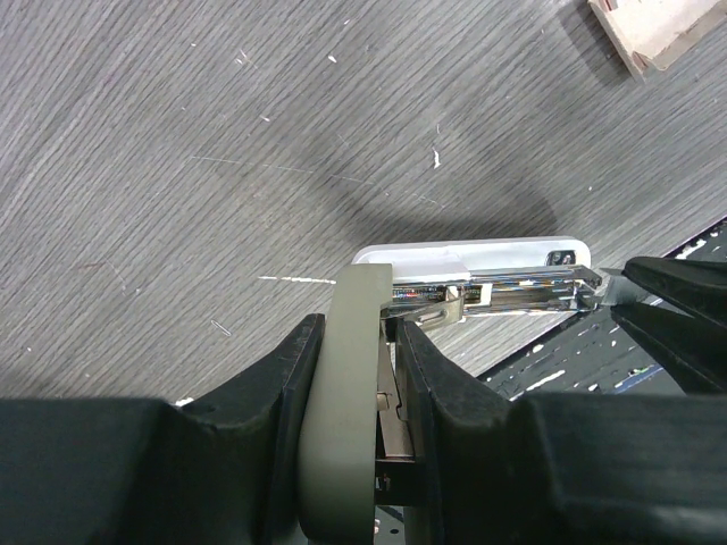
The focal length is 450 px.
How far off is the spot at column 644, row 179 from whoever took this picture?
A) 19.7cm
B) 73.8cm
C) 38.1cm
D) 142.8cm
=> A
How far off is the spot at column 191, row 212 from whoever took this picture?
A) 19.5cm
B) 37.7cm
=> A
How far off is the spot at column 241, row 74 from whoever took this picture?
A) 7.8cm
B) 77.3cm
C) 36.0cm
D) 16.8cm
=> D
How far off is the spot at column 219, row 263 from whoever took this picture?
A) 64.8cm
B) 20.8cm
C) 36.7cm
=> B
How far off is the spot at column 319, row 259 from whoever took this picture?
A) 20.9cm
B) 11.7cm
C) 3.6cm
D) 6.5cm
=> A
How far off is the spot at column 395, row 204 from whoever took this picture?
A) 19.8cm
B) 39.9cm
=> A
